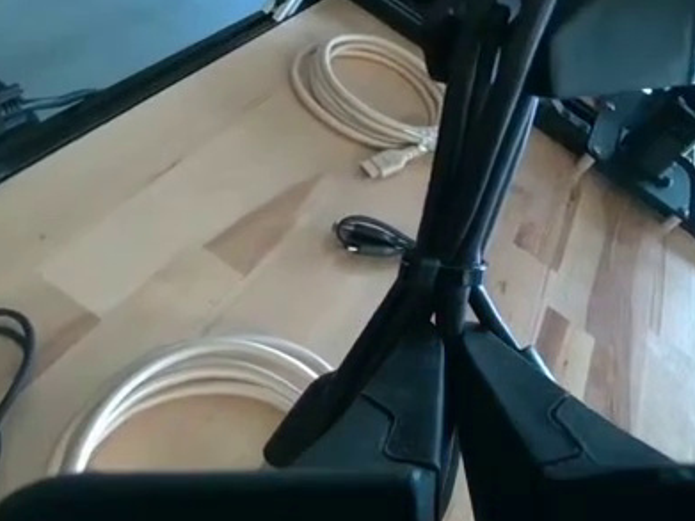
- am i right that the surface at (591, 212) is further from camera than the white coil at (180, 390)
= Yes
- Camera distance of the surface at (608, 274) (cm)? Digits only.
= 47.3
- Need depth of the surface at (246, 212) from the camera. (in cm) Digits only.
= 37.1
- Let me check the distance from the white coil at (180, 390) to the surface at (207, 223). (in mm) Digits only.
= 111
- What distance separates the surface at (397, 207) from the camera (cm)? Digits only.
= 42.6
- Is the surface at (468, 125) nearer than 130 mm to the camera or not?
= Yes
